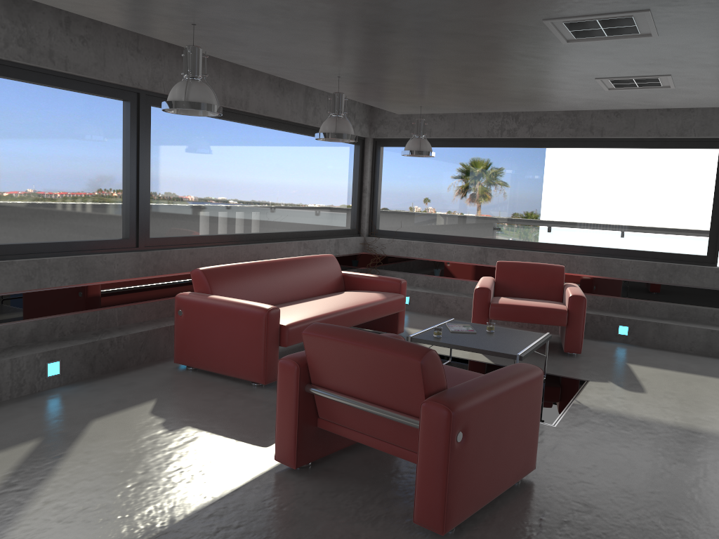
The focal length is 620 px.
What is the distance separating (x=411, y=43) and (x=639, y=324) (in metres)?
4.80

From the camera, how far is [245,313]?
504 centimetres

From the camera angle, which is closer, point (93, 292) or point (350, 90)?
point (93, 292)

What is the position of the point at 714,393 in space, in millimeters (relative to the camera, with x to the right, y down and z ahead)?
(3162, 1104, 5547)

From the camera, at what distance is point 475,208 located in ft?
28.9

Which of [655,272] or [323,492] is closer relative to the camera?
[323,492]

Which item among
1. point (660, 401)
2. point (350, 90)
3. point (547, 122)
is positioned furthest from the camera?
point (547, 122)

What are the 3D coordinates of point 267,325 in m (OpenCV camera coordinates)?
(-0.73, 0.45, 4.97)

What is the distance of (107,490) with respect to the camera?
3.25 meters

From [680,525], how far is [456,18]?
300cm

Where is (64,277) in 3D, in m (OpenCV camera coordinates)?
(-2.44, 0.07, 5.15)

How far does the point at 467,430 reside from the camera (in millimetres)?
2931

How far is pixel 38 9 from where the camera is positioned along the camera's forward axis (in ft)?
15.5

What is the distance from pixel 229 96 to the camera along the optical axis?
664cm

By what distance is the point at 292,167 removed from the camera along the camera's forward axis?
7989 millimetres

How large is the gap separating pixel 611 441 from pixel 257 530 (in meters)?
2.60

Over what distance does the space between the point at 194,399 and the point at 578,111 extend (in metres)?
5.90

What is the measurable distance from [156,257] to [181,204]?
706 millimetres

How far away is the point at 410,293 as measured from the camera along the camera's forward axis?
28.8 ft

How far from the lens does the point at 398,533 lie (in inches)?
117

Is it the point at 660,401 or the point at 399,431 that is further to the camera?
the point at 660,401

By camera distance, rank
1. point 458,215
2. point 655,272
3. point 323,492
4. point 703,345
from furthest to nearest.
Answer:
point 458,215
point 655,272
point 703,345
point 323,492

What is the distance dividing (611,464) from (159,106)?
4919 mm
